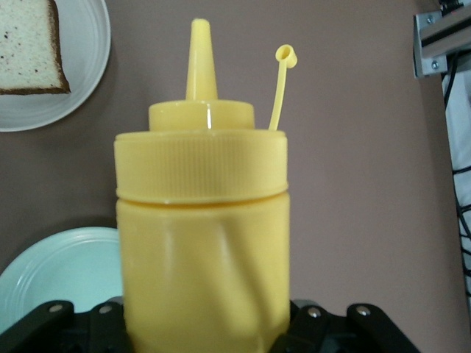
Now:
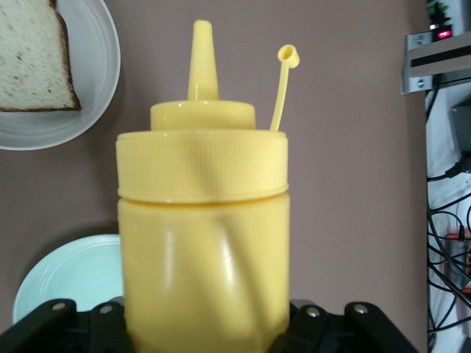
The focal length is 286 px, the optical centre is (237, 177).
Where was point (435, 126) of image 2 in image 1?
[455, 113]
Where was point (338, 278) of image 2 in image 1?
[359, 287]
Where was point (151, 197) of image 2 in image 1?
moved
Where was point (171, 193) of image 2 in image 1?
moved
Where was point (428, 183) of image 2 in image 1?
[455, 176]
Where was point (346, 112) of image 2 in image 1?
[356, 97]
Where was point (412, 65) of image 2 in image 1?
[423, 44]
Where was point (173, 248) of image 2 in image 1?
moved
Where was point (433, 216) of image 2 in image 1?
[464, 214]
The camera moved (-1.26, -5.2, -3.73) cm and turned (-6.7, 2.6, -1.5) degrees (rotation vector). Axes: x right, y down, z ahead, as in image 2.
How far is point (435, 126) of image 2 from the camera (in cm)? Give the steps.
In image 1: (455, 113)
Lens distortion: small
Without the rotation = (455, 113) rotated by (6.7, -2.6, 1.5) degrees = (444, 85)
Disparity in y = 85 − 126 = -41 px
Pixels from centre = 85 − 177 = -92 px
Depth = (focal length × move down − pixels from centre × move ahead) ÷ disparity = (286 × (-5.2) − (-92) × (-3.73)) ÷ (-41) = (-1487.2 − 343.16) ÷ (-41) = -1830.36 ÷ (-41) = 44.6 cm
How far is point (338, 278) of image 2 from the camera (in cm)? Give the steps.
In image 1: (359, 287)
Lens distortion: small
Without the rotation = (359, 287) rotated by (6.7, -2.6, 1.5) degrees = (337, 251)
Disparity in y = 251 − 278 = -27 px
Pixels from centre = 251 − 177 = 74 px
Depth = (focal length × move down − pixels from centre × move ahead) ÷ disparity = (286 × (-5.2) − 74 × (-3.73)) ÷ (-27) = (-1487.2 − (-276.02)) ÷ (-27) = -1211.18 ÷ (-27) = 44.9 cm
